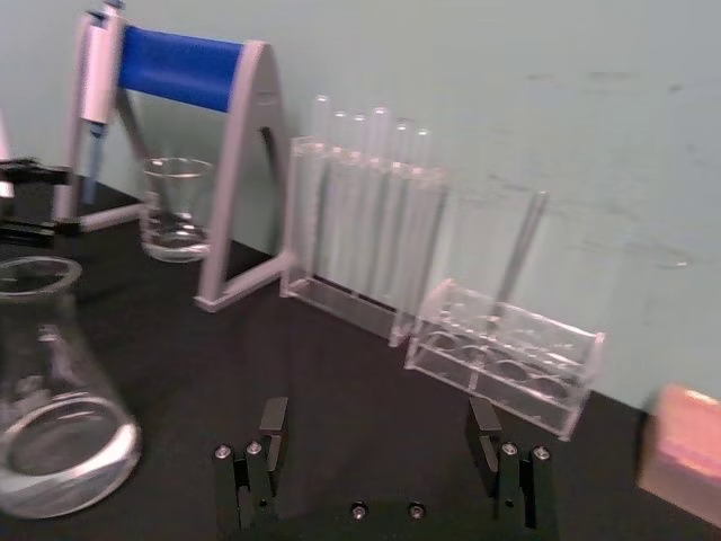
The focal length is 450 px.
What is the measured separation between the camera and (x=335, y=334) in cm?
47.7

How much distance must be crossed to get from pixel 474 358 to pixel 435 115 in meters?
0.249

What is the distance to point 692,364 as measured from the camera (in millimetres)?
392

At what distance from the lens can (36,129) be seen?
0.887 metres

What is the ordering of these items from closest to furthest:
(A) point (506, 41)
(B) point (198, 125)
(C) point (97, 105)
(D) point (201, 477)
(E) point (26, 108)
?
(D) point (201, 477), (A) point (506, 41), (C) point (97, 105), (B) point (198, 125), (E) point (26, 108)

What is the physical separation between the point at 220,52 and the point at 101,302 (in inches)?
11.43

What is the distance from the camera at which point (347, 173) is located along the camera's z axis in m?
0.511

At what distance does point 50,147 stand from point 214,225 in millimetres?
659

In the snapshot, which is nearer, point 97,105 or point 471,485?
point 471,485

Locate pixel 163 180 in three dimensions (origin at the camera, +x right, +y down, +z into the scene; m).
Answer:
(-0.229, -0.106, 0.522)

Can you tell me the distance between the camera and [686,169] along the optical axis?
34.8 centimetres

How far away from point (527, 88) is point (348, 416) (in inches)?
12.81

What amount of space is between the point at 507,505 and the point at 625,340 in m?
0.361

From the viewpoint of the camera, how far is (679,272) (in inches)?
14.72

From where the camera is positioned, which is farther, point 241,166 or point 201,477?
point 241,166

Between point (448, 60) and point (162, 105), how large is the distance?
0.451 meters

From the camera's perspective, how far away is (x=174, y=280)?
1.749ft

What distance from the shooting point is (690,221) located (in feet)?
1.177

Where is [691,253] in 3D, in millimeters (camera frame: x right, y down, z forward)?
(277, -15, 365)

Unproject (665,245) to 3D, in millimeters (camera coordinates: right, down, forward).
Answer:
(261, -22, 373)

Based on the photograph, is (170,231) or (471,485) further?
(170,231)

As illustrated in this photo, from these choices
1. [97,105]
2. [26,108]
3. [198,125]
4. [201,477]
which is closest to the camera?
[201,477]

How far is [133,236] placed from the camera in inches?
24.74
